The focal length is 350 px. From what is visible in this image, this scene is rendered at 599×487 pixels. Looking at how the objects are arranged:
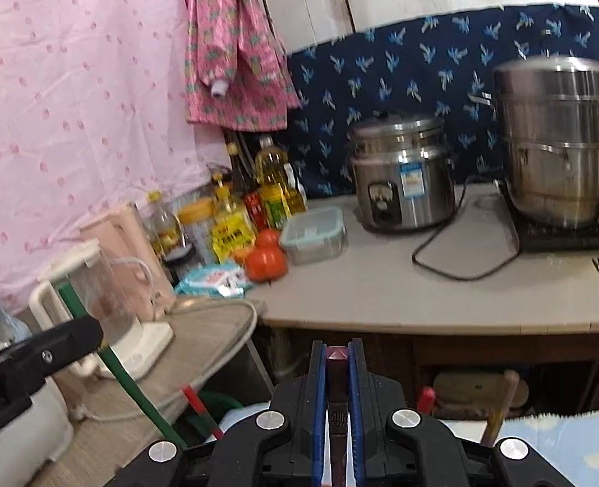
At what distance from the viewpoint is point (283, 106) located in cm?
97.5

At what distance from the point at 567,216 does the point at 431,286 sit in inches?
12.11

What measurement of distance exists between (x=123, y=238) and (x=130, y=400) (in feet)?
0.983

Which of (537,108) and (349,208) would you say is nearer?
(537,108)

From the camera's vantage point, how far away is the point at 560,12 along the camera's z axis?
1.841 ft

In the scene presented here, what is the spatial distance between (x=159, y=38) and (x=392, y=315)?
99.2cm

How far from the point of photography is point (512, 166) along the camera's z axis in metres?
0.580

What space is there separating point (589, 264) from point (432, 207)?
37.2 centimetres

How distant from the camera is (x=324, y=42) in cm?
90.6

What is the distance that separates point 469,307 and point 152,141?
0.887m

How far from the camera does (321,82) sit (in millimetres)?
976

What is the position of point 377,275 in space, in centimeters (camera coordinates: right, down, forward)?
(15.0, 6.1, 66.2)

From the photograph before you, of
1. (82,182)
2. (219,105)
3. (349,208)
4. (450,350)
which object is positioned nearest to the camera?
(450,350)

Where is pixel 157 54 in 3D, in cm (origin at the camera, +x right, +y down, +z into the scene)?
(-43.5, -56.4, 86.5)

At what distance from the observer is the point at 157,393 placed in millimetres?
463

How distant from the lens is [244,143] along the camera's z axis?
1.151 m

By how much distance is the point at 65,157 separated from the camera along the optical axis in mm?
639

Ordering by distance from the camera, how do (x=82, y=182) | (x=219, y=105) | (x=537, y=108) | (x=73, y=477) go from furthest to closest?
(x=219, y=105) > (x=82, y=182) > (x=537, y=108) > (x=73, y=477)

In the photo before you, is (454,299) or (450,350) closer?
(454,299)

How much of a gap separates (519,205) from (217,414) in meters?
0.773

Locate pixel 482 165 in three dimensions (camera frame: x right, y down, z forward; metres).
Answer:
(0.534, -0.239, 0.910)

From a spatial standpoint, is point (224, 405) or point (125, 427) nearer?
point (125, 427)

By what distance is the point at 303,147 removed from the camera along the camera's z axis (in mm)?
1131
